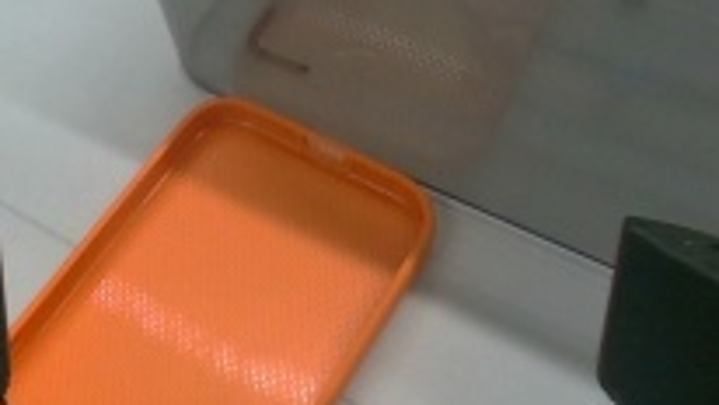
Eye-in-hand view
What's nearer the camera in this picture, the point at (193, 256) or the point at (535, 148)? Answer in a sentence. -> Weighing the point at (193, 256) against the point at (535, 148) for camera distance, the nearer is the point at (535, 148).
Tell me how far into the scene the case at (228, 326) sits, measured from the camera. Tell me briefly. -> The case at (228, 326) sits 7.4 in from the camera.
Out of the point at (148, 382) and the point at (109, 89), which is closer in? Answer in a sentence. -> Looking at the point at (148, 382) and the point at (109, 89), what sits nearer the lens is the point at (148, 382).
Estimate the camera's range to the point at (54, 281). Answer in a sentence. -> From the look of it, the point at (54, 281) is 7.3 in from the camera.
Which is closest to the camera between the point at (232, 218) and the point at (553, 141)? Answer in a sentence. -> In the comparison between the point at (232, 218) and the point at (553, 141), the closer to the camera is the point at (553, 141).
Distance between the point at (54, 281) and the case at (228, 326) please
Answer in a sentence. -> The case at (228, 326) lies at a distance from the point at (54, 281) of about 1.8 in.
